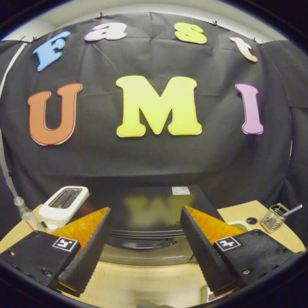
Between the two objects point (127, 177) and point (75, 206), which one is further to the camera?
point (127, 177)

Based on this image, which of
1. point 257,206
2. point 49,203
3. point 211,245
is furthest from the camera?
point 257,206

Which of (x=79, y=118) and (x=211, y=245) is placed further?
(x=79, y=118)

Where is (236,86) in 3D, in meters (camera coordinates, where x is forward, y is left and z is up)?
(0.506, -0.415, 0.386)

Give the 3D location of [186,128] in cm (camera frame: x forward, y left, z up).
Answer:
(55.4, -13.6, 12.3)

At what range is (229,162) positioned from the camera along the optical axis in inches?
22.64

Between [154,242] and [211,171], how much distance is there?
464 millimetres

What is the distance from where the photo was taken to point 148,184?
0.557 m

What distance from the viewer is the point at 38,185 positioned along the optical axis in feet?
1.624

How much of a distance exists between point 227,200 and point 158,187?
45.1cm

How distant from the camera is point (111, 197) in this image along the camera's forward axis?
0.348 meters

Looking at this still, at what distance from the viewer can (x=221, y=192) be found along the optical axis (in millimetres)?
595

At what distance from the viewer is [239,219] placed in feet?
1.353

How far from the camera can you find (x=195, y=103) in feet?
1.789

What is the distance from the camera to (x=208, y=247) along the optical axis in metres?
0.067

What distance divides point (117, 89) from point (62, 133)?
0.326m

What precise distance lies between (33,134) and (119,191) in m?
0.552
